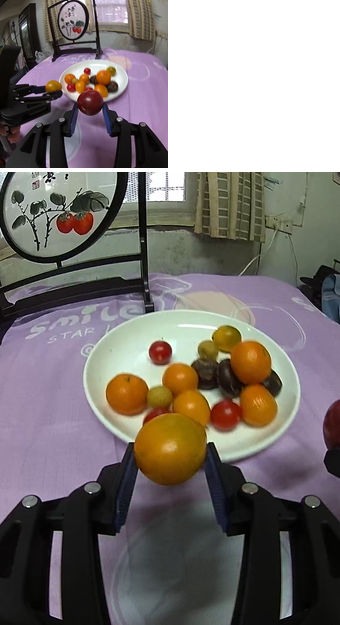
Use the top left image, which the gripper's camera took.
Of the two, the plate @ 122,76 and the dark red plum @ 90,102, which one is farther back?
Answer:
plate
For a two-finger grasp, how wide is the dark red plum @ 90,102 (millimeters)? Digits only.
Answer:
37
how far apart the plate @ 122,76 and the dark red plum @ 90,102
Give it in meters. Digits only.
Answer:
0.226
